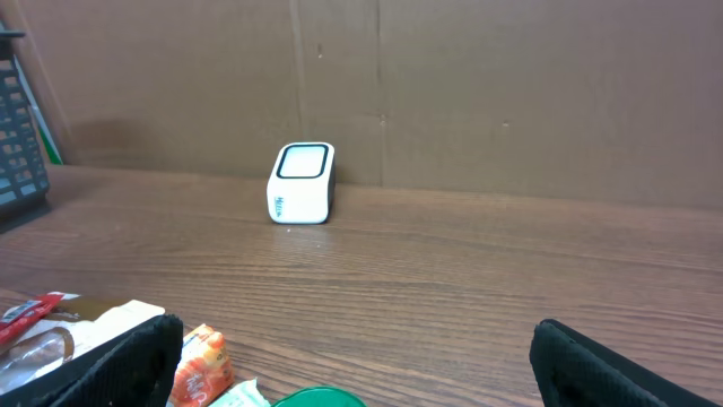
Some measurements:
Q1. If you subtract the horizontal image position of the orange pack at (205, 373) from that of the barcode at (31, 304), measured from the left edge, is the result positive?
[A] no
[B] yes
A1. [A] no

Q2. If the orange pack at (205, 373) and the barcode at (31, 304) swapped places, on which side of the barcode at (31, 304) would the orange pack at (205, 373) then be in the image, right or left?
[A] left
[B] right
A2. [A] left

